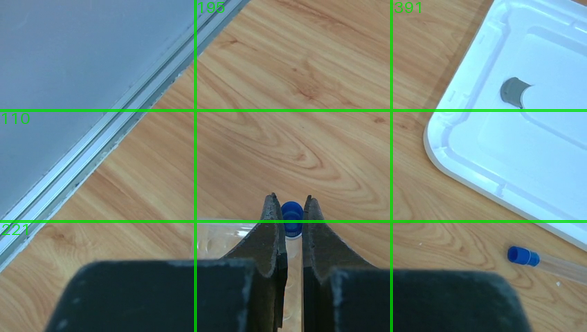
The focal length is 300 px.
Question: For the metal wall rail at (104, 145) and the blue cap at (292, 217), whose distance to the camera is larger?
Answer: metal wall rail

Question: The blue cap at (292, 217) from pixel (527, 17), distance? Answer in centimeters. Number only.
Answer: 33.0

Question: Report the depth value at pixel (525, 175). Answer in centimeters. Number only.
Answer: 24.4

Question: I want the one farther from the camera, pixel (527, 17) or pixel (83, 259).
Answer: pixel (527, 17)

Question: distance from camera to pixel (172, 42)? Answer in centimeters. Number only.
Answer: 34.3

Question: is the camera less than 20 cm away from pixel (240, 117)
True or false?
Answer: false

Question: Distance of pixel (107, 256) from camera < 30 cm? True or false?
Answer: true

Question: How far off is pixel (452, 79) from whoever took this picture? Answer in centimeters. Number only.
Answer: 26.4

